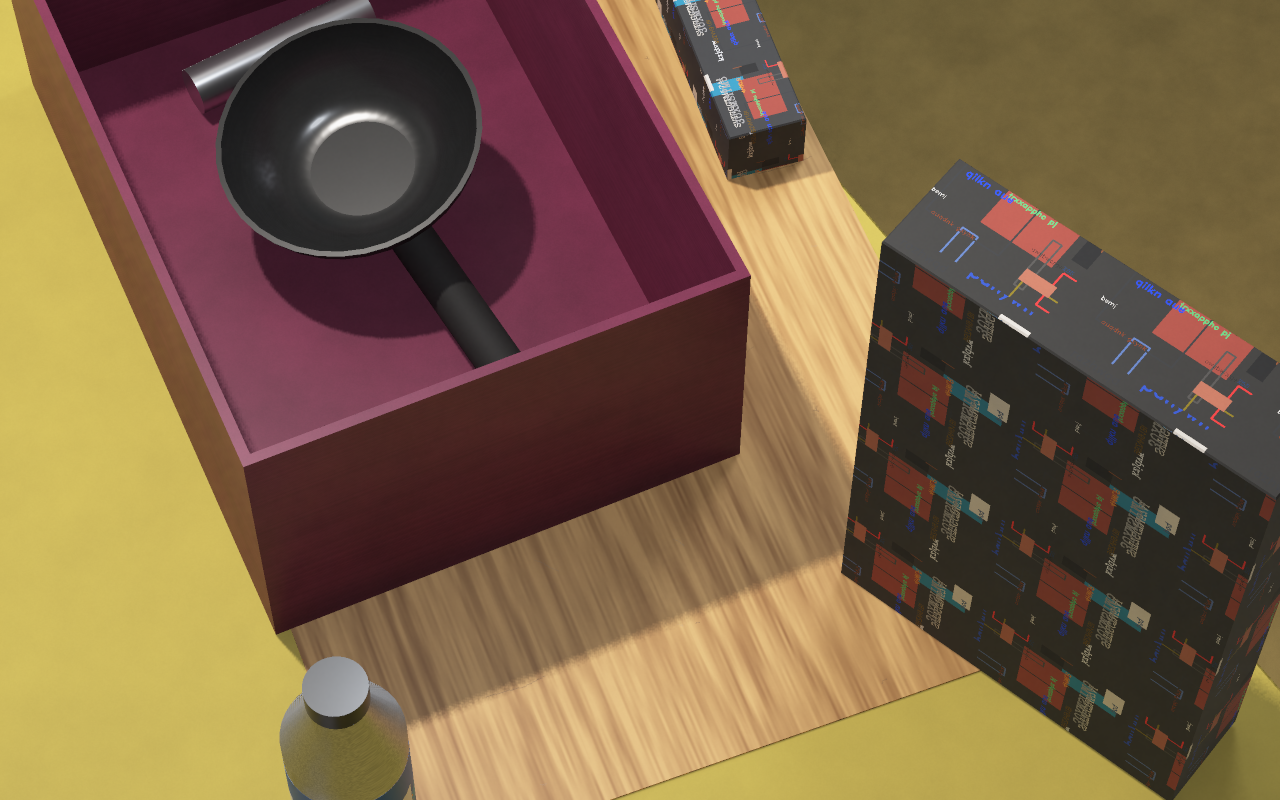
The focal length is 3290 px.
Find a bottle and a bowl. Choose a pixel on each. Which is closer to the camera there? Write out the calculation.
Bottle: at (345, 738), depth ≈ 148.1 cm
Bowl: at (349, 138), depth ≈ 178.3 cm
Depths: 148.1 < 178.3
Answer: bottle
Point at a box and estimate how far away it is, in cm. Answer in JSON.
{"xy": [1067, 477], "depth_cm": 146.2}
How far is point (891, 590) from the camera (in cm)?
166.1
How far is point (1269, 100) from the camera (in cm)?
294.0
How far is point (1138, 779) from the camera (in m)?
1.625
